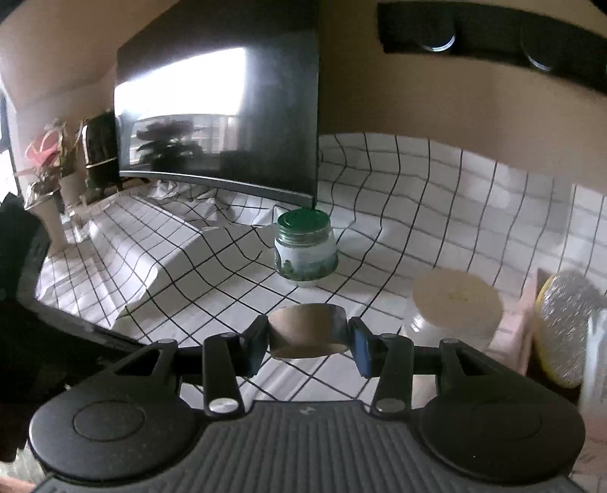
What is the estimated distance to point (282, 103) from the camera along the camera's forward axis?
1.044 feet

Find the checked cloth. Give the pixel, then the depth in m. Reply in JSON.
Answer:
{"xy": [417, 212], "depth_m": 0.367}

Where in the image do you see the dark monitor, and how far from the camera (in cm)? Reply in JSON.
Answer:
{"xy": [216, 117], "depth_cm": 40.6}

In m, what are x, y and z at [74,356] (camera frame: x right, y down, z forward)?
(-0.125, 0.055, 0.106)

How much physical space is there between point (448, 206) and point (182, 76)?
51.6 cm

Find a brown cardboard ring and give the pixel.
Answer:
(307, 332)

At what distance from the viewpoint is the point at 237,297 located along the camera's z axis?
35.5cm

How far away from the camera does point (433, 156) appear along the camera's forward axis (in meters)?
0.334

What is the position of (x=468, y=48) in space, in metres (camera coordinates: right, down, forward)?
(0.208, -0.266, 0.242)

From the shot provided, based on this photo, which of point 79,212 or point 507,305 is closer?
point 507,305

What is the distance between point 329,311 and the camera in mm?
124

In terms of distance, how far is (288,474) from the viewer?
37 mm

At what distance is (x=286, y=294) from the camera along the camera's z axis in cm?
35.5

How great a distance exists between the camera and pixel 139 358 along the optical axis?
7.0cm

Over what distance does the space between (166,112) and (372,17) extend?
0.441 metres

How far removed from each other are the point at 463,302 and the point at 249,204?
0.434 meters

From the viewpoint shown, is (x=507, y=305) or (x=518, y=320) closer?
(x=518, y=320)

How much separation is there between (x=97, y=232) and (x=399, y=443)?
2.250ft

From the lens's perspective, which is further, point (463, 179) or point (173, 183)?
point (173, 183)

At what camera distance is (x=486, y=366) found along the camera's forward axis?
0.214 feet
